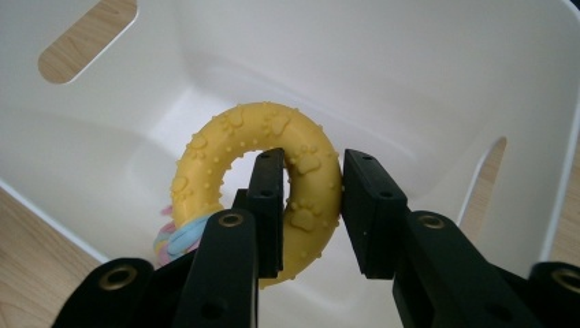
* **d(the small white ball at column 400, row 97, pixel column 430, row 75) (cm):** No small white ball in this image
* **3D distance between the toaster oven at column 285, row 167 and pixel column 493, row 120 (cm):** Not visible
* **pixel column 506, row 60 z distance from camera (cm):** 15.3
